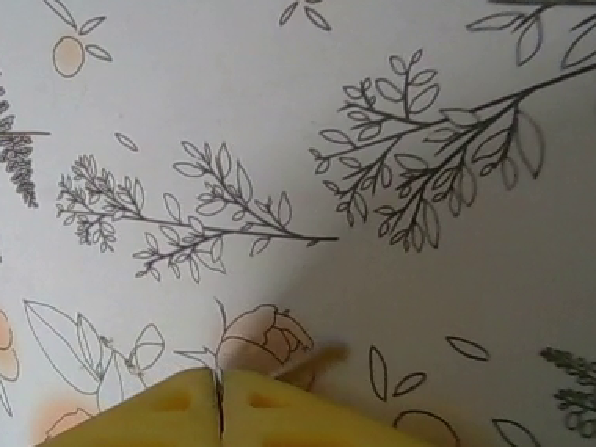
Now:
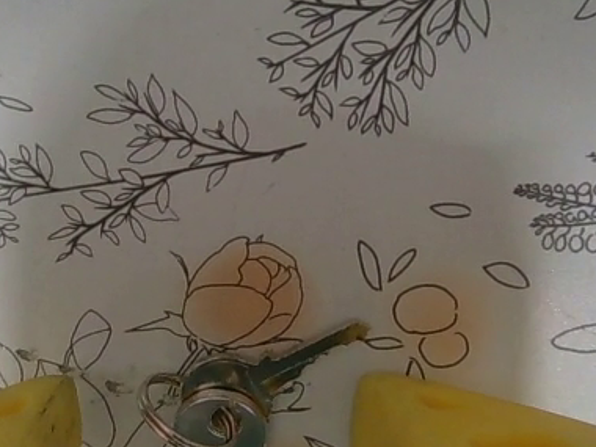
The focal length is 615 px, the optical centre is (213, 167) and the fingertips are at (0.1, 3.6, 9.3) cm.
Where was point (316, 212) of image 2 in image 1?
[337, 305]
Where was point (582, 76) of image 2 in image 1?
out of view
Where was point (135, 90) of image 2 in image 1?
[210, 152]
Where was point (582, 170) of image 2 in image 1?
out of view
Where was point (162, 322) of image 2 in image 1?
[200, 355]
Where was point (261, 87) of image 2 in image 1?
[307, 175]
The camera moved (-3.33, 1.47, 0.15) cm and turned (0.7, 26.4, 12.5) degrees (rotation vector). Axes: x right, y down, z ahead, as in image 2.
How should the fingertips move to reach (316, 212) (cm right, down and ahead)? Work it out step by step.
In image 1: (337, 305)
Lens distortion: small
Without the rotation = (337, 305) rotated by (-0.7, -26.4, -12.5) degrees = (79, 315)
Parallax in x = 79 - 316 = -237 px
Pixels from centre = 79 - 213 = -134 px
Depth = (focal length * move right - pixels from centre * move ahead) / parallax = (615 * (-3.33) - (-134) * 0.15) / (-237) = (-2047.95 - (-20.1)) / (-237) = -2027.85 / (-237) = 8.6 cm
Right of the camera = (x - centre x) * depth / focal length = (316 - 213) * 8.6 / 615 = 1.4 cm
Down from the camera = (y - centre y) * depth / focal length = (212 - 167) * 8.6 / 615 = 0.6 cm
From the fingertips = (right, down, depth) - fingertips = (1.4, 0.6, 8.6) - (0.1, 3.6, 9.3) = (1.3, -3.0, -0.7) cm
If I closed now, would that point be between the fingertips? no
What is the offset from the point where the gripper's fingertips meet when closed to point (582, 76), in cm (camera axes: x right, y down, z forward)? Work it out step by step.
In image 1: out of view, so can't triangulate
Depth ~ 7.8 cm
Right of the camera = (x - centre x) * depth / focal length = (582 - 213) * 7.8 / 615 = 4.7 cm
Down from the camera = (y - centre y) * depth / focal length = (76 - 167) * 7.8 / 615 = -1.2 cm
From the fingertips = (right, down, depth) - fingertips = (4.7, -1.2, 7.8) - (0.1, 3.6, 9.3) = (4.6, -4.8, -1.5) cm
If I closed now, would that point be between the fingertips? no
